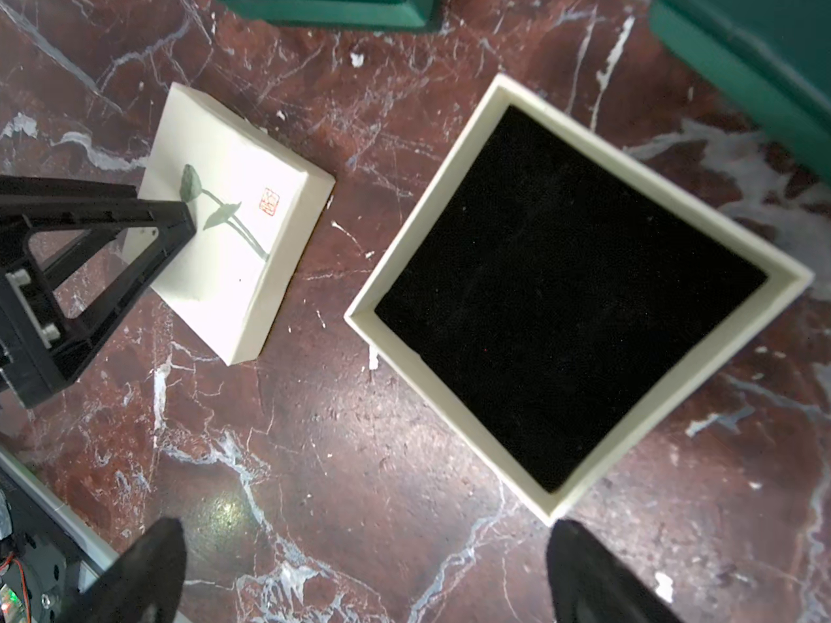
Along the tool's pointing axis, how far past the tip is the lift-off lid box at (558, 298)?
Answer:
5.6 centimetres
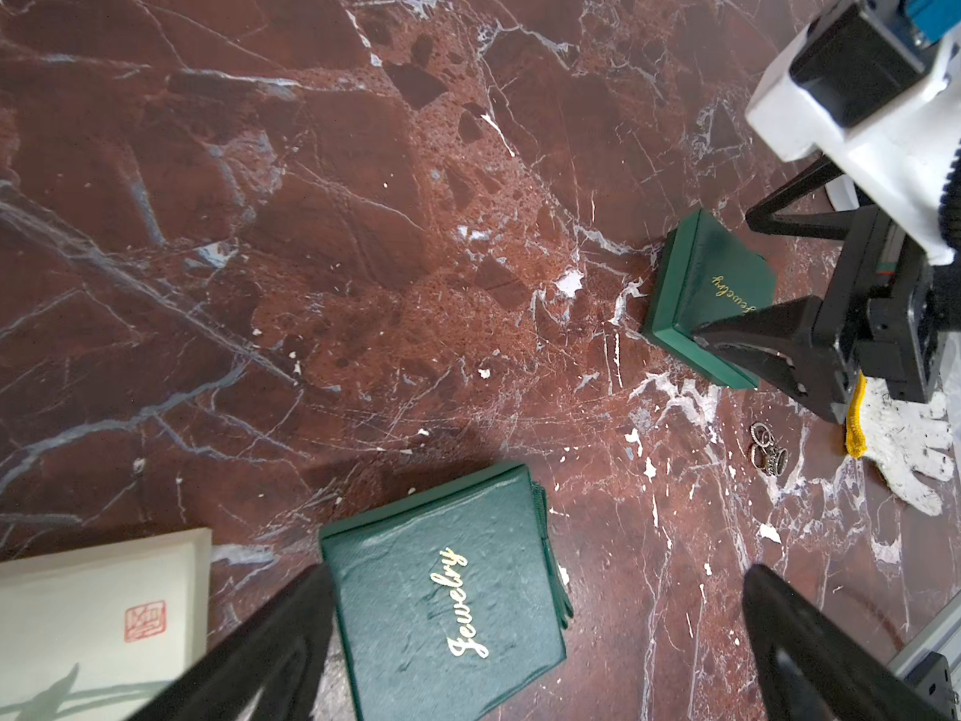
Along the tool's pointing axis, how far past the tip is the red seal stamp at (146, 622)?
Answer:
0.9 centimetres
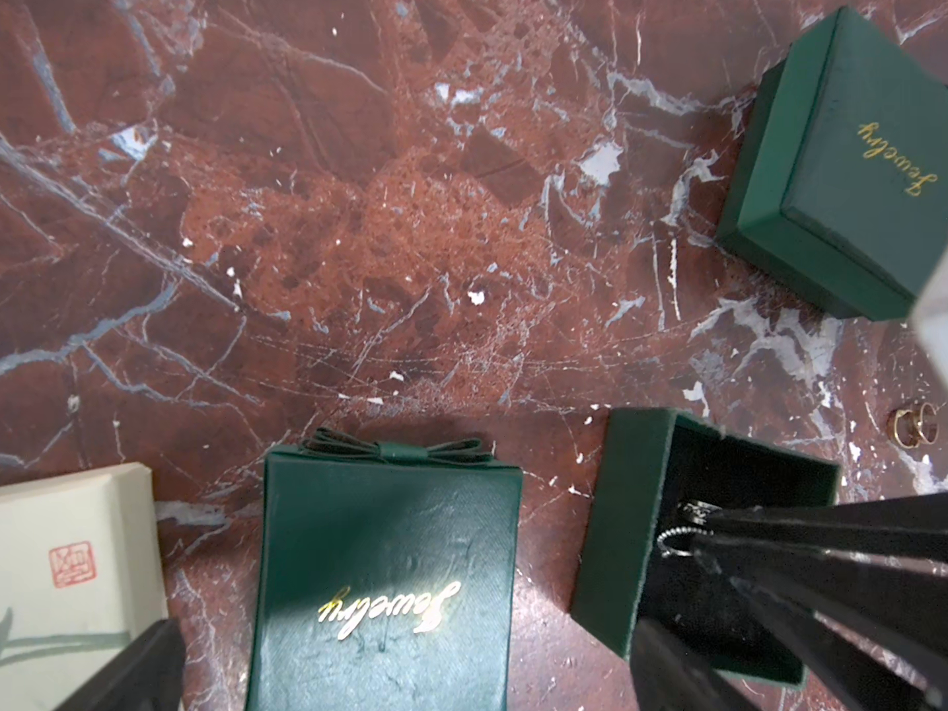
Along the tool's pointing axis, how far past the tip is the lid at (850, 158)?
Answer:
12.5 centimetres
